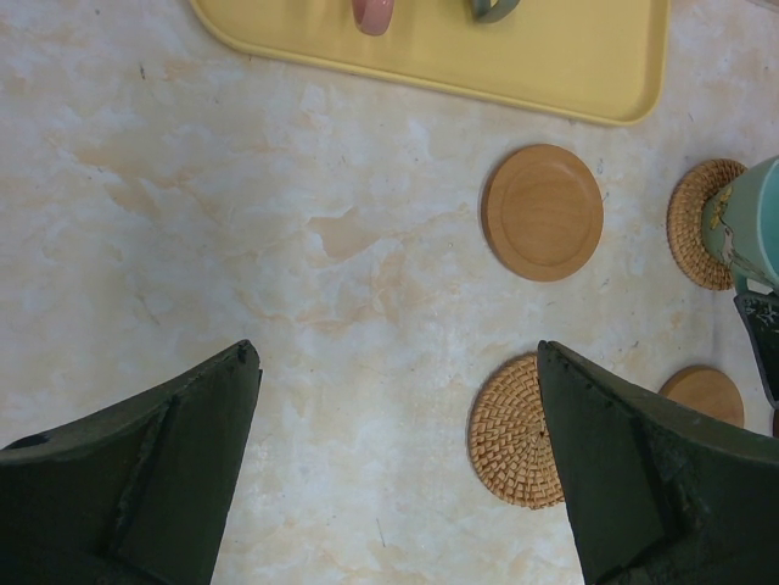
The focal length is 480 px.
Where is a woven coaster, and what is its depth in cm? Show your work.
Pixel: (509, 447)
Edge pixels: (496, 373), (522, 505)
Apparent span = sqrt((522 - 496)^2 + (505 - 373)^2) = 135 px
Physical span ≈ 9.4 cm
Distance from the camera = focal length * physical span / apparent span = 480 * 9.4 / 135 = 33.4 cm
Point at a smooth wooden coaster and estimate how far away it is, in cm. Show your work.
Pixel: (542, 206)
Edge pixels: (542, 145), (542, 280)
Apparent span = 280 - 145 = 135 px
Physical span ≈ 8.9 cm
Distance from the camera = focal length * physical span / apparent span = 480 * 8.9 / 135 = 31.6 cm
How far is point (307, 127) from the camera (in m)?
0.27
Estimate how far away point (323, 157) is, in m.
0.28
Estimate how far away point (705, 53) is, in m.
0.35
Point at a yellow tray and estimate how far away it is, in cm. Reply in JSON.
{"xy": [586, 60], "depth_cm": 32.1}
